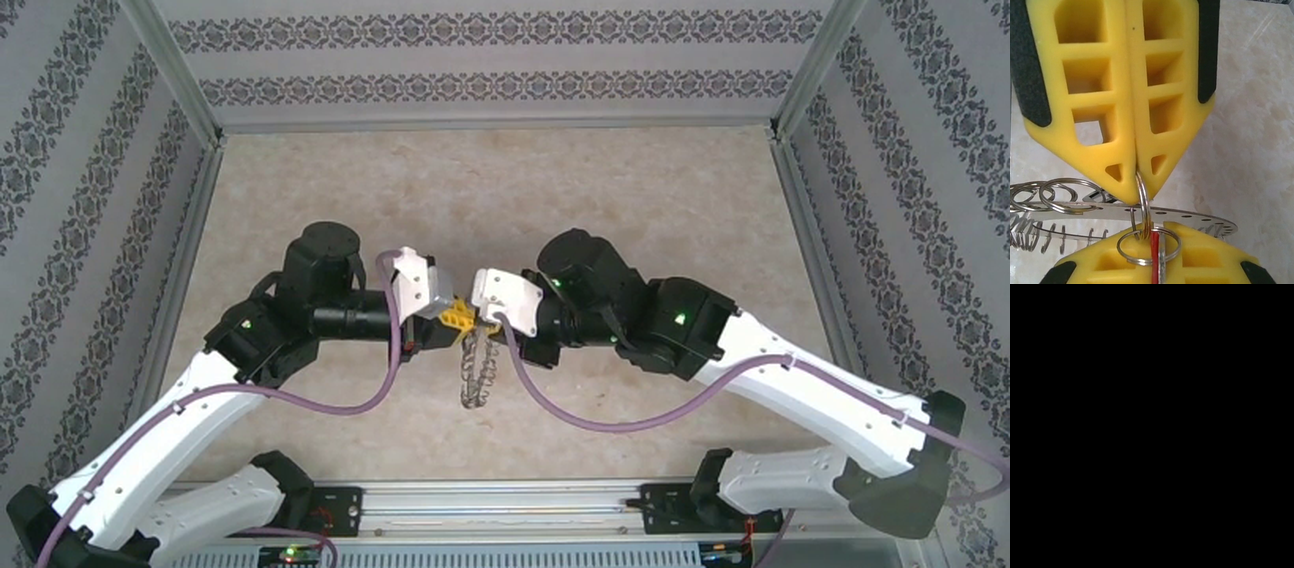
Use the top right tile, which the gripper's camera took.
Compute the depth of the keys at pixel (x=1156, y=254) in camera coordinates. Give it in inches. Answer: Around 2.6 inches.
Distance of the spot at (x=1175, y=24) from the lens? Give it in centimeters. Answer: Around 6.4 centimeters.
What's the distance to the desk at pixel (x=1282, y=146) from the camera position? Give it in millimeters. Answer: Around 477 millimeters.
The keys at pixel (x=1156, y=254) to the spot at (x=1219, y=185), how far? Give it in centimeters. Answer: Around 36.6 centimeters.
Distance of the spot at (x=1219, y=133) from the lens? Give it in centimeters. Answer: Around 45.5 centimeters.
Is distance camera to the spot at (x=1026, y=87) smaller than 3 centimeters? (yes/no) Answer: No.
